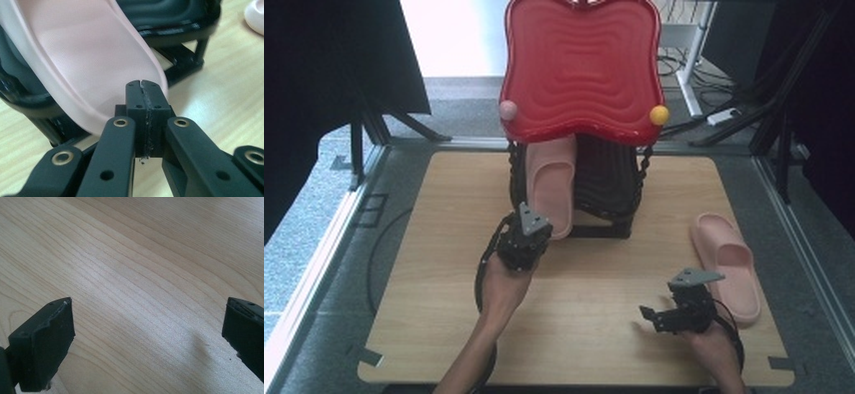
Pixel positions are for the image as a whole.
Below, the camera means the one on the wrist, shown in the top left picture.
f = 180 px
Which sits closer to the camera, the black rack @ 0,82 or the spot at 33,160, in this frame? The black rack @ 0,82
the camera and the pale pink slipper @ 78,49 more than 11 inches apart? Nope
depth of the spot at 206,53
(in inches) 13.1 inches
Say which is more distant from the camera: the spot at 242,119 or the spot at 209,143. The spot at 242,119
Find the distance between the spot at 199,150 and the camera. (in inches) 2.4 inches
